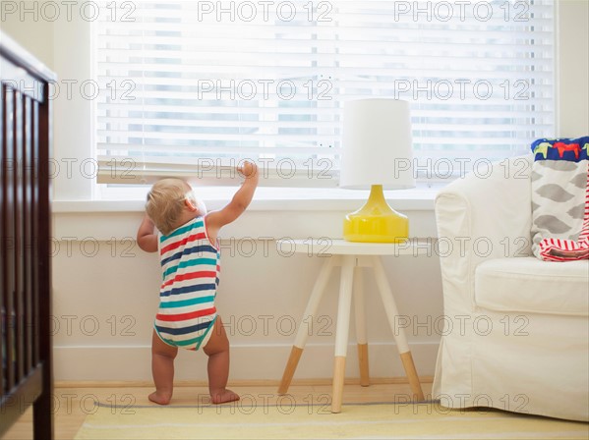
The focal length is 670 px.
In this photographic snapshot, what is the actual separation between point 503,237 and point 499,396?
472mm

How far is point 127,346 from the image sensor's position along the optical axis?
227 centimetres

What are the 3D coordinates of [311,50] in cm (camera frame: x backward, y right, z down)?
(-243, 6, -61)

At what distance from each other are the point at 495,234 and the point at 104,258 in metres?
1.27

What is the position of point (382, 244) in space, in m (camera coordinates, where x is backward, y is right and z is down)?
(-1.89, 0.25, 0.07)

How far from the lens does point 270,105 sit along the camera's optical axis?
7.86 feet

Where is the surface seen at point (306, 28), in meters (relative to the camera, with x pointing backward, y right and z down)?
(-2.39, 0.04, -0.68)

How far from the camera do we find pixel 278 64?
7.86 feet

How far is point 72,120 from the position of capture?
228 centimetres

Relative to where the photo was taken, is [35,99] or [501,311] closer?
[35,99]

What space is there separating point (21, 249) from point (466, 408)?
1253mm

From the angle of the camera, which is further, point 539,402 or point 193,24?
point 193,24

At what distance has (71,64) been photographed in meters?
2.27

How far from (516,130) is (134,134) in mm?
1392

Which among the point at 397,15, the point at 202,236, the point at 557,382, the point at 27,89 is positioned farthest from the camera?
the point at 397,15

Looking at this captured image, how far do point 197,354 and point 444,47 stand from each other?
1409mm

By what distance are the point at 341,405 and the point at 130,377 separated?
0.75 meters

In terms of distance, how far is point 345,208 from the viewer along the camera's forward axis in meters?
2.32

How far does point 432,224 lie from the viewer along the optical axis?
2.35 metres

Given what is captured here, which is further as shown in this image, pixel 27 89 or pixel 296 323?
pixel 296 323

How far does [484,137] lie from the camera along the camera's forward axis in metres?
2.50

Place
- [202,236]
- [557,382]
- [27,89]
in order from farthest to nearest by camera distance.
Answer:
[202,236], [557,382], [27,89]

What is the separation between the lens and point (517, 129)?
8.18 ft
